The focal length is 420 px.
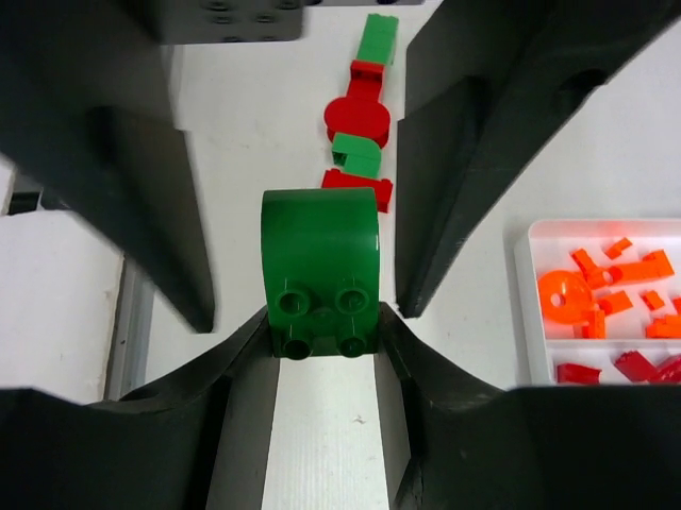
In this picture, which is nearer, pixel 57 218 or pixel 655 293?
pixel 655 293

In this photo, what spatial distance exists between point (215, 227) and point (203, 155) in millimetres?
85

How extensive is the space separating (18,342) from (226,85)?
1.062 ft

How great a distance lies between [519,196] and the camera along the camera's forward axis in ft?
1.326

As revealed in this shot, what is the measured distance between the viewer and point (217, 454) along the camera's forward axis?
69mm

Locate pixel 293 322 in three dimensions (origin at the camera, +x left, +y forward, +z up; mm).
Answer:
(14, 121, -19)

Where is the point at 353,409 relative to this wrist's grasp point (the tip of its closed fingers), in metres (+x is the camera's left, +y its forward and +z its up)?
(-0.014, 0.194, -0.105)

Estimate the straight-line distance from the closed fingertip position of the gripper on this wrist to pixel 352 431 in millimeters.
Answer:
224

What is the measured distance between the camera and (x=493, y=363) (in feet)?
1.154

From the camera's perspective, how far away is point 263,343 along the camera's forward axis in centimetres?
11.1

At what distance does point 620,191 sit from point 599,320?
150 mm

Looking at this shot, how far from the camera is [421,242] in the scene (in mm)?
105

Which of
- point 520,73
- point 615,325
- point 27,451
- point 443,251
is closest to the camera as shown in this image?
point 27,451

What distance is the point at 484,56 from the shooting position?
0.070 meters

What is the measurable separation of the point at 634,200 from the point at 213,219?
406 millimetres

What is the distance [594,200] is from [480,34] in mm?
395

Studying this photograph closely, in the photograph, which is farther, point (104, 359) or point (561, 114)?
point (104, 359)

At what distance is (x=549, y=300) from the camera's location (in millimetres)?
355

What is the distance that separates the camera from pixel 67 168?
68 millimetres

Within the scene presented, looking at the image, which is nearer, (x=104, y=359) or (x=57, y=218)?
(x=104, y=359)

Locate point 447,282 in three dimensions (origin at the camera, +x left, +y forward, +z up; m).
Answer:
(-0.094, 0.378, -0.022)

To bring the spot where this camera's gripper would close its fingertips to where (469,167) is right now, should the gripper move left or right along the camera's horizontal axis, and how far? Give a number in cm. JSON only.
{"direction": "right", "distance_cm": 3.0}

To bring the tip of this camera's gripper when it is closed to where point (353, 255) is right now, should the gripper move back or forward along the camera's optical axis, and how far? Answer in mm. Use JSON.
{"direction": "back", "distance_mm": 35}

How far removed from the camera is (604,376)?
0.339 m

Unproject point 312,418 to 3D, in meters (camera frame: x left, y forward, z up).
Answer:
(0.025, 0.342, -0.131)

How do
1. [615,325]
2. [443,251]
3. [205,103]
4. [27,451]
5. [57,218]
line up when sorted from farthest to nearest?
1. [205,103]
2. [57,218]
3. [615,325]
4. [443,251]
5. [27,451]

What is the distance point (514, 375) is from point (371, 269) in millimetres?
285
